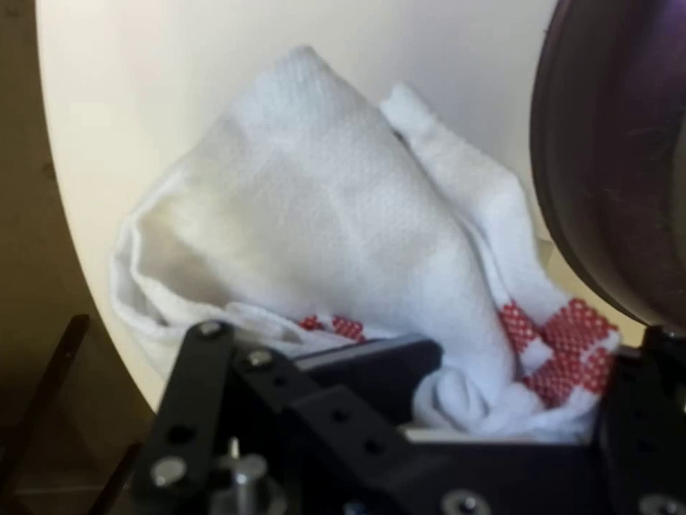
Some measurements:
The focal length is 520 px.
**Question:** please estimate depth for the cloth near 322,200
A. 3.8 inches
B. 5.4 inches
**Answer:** B.

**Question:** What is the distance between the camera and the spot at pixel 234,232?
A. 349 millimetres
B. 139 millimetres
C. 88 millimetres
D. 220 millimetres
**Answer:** B.

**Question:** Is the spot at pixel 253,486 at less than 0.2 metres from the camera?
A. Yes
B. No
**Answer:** A.

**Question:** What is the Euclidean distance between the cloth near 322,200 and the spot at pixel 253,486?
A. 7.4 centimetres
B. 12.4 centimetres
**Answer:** A.

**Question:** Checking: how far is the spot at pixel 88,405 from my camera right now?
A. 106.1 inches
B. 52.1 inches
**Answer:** B.

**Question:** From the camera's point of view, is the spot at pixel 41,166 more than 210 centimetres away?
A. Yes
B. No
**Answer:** B.

